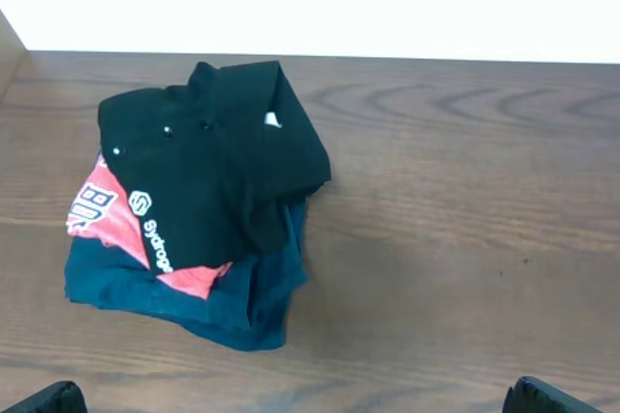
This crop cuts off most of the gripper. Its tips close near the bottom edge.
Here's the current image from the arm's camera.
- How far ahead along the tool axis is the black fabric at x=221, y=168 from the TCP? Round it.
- 0.35m
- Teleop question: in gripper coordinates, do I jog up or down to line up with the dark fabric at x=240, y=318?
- down
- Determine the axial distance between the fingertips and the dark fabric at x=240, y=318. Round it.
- 0.30m
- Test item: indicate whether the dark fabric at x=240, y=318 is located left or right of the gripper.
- left
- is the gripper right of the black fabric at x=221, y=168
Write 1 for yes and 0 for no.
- 1
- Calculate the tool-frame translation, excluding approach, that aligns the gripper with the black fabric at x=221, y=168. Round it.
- left by 0.07m, down by 0.05m
